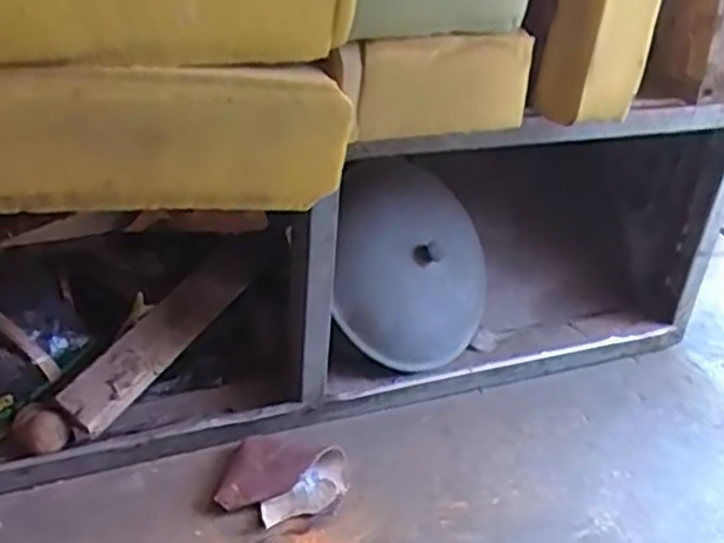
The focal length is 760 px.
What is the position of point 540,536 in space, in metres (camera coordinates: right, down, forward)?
(0.196, 0.292, 0.835)

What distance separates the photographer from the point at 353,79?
2.356 ft

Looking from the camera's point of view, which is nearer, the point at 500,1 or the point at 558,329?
the point at 500,1

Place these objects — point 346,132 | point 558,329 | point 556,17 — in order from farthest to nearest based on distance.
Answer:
point 558,329 > point 556,17 > point 346,132

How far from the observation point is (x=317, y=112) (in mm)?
688

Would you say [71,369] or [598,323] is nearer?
[71,369]

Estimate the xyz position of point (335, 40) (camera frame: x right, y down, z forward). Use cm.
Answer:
(-2.4, -21.0, 69.0)

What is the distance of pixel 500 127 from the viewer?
793 mm

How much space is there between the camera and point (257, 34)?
69.3 cm

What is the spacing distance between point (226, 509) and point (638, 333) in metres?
0.69

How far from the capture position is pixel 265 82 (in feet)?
2.16

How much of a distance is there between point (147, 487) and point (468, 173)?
0.61 m

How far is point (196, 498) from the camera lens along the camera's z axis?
0.83 metres

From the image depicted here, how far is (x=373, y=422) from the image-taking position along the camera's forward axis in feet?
3.17

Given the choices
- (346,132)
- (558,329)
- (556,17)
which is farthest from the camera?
(558,329)

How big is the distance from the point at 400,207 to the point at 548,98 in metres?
0.24

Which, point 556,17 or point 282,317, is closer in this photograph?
point 556,17

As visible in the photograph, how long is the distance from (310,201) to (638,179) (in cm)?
61.2

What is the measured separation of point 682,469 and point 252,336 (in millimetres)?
564

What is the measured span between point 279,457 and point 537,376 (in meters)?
0.40

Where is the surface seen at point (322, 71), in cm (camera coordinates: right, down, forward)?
(-3.7, -19.0, 71.9)

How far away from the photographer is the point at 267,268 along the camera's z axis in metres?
0.96

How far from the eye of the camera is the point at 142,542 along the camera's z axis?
78.2 cm
